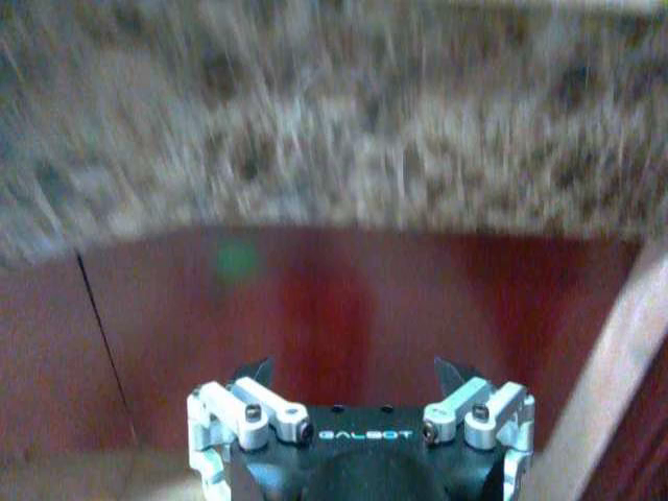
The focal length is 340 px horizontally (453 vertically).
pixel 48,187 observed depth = 30.9cm.
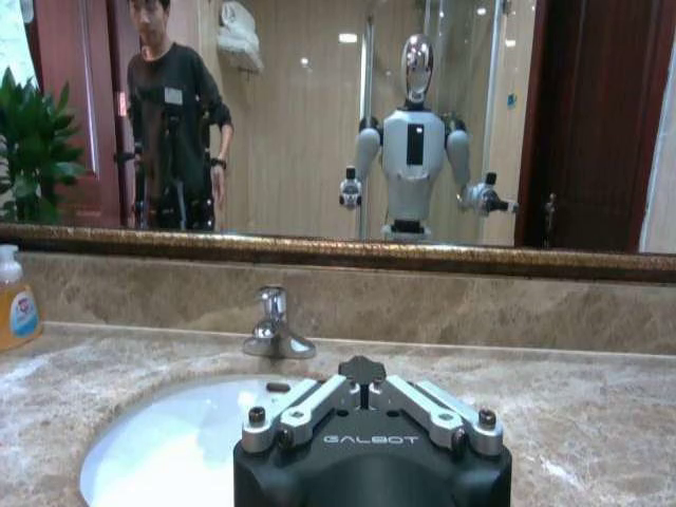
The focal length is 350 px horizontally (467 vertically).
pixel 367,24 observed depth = 268.7cm.
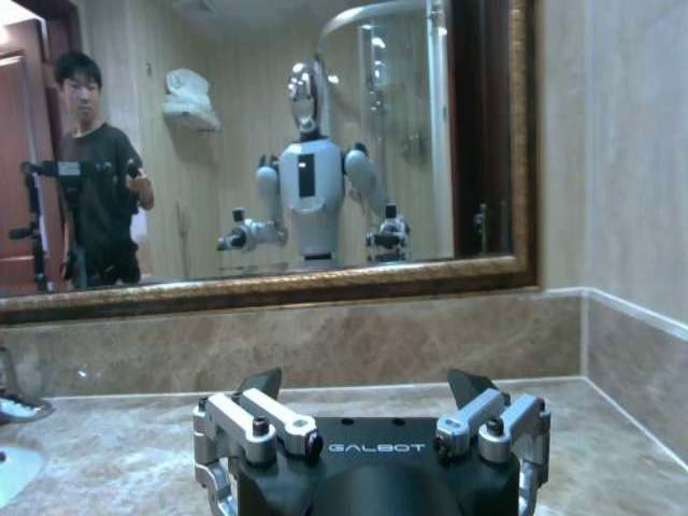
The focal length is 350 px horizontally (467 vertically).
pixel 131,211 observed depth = 174.4cm.
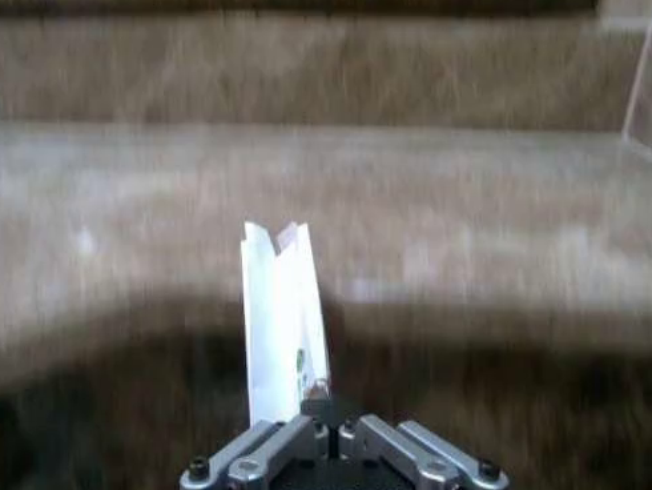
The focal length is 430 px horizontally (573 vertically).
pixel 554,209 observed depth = 48.9cm.
